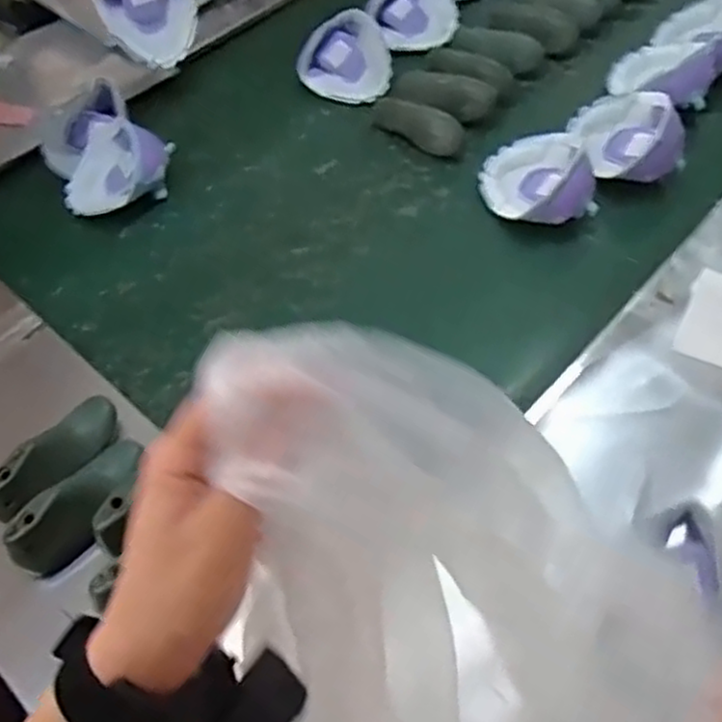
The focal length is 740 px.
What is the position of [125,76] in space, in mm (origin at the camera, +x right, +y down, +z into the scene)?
(-339, -409, 1066)

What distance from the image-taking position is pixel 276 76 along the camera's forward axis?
1.172 metres

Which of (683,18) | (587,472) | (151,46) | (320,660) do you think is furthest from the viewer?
(683,18)

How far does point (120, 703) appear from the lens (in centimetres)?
28.3

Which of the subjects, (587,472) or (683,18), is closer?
(587,472)

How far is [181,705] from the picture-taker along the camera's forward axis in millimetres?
297

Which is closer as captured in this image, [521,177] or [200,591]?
[200,591]

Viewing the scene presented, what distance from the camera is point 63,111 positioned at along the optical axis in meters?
0.954

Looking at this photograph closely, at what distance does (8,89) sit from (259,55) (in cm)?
39.1

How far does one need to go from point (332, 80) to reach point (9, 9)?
660mm

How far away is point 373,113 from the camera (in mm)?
1064

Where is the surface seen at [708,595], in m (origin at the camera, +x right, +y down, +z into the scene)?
(0.267, 0.180, 0.576)

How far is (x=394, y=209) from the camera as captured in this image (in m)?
0.980

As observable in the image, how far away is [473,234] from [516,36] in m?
0.364

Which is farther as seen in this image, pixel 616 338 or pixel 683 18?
pixel 683 18

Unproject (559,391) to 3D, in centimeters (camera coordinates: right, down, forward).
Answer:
(20.8, 3.3, 78.3)

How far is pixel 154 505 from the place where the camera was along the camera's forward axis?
288mm

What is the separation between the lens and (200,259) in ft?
3.030

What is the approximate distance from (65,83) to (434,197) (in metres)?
0.635

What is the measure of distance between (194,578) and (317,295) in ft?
2.020

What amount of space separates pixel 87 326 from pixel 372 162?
437mm

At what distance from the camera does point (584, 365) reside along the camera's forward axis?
0.803 meters

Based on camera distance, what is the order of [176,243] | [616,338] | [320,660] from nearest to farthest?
1. [320,660]
2. [616,338]
3. [176,243]
